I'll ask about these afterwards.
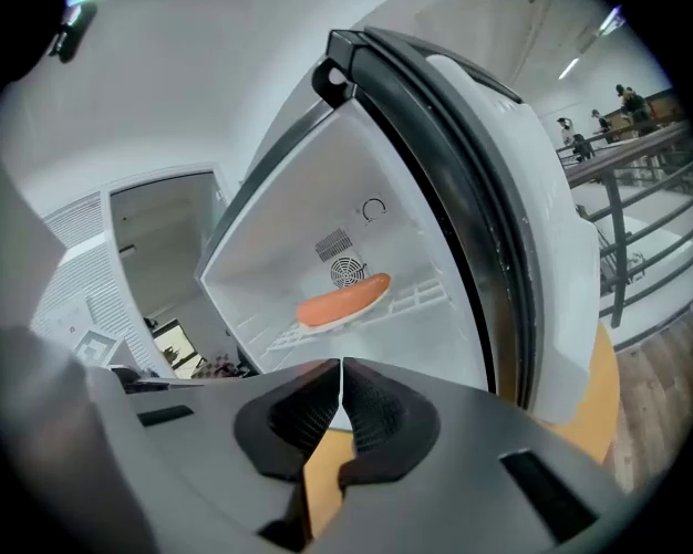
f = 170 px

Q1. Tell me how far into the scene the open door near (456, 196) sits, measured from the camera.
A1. ~7.6 centimetres

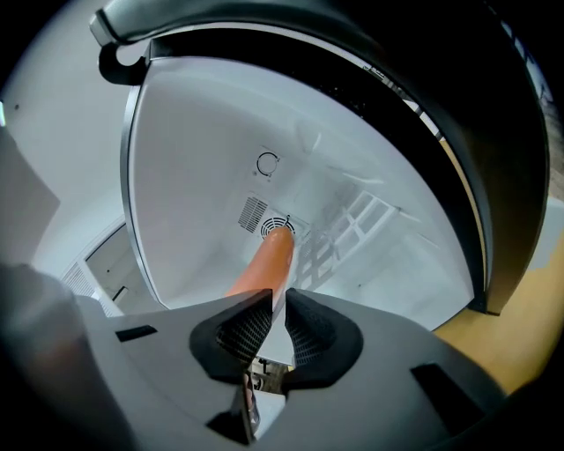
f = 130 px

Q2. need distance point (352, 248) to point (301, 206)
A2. ~17.9 centimetres

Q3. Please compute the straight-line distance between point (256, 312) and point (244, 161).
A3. ~25.6 centimetres

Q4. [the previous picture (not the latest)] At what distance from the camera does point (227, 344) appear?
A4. ~214.0 centimetres

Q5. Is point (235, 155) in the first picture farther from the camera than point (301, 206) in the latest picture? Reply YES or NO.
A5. YES

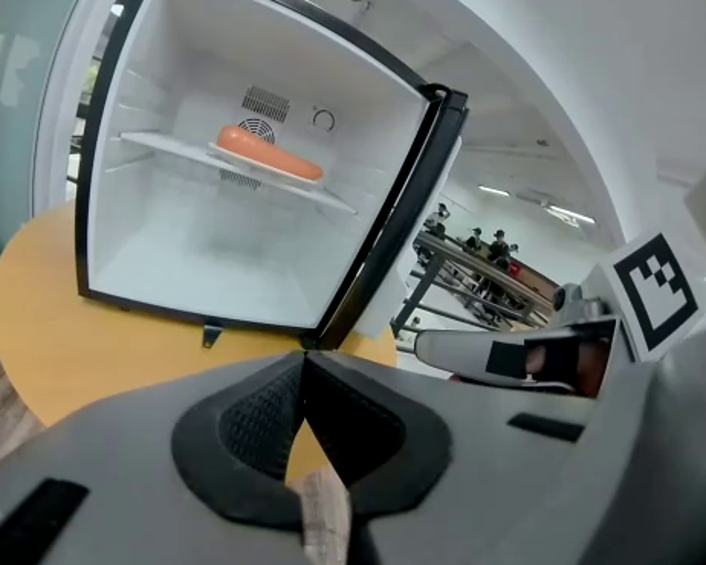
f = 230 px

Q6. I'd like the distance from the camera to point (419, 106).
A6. ~27.4 centimetres

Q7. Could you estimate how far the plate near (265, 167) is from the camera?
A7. ~26.0 centimetres

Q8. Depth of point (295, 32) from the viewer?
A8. ~16.9 centimetres

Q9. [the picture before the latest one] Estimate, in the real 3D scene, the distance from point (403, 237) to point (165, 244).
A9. ~43.6 centimetres

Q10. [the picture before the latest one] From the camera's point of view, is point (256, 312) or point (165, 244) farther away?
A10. point (165, 244)

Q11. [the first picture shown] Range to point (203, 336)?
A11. ~192.4 centimetres

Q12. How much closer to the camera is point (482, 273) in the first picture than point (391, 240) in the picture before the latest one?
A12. 16.3 centimetres

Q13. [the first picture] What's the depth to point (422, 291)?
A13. ~20.5 centimetres

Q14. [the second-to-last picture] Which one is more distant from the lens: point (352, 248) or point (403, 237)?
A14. point (403, 237)

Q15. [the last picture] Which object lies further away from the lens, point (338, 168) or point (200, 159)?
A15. point (338, 168)

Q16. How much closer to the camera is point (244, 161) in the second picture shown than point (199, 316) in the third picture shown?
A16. 6.1 centimetres

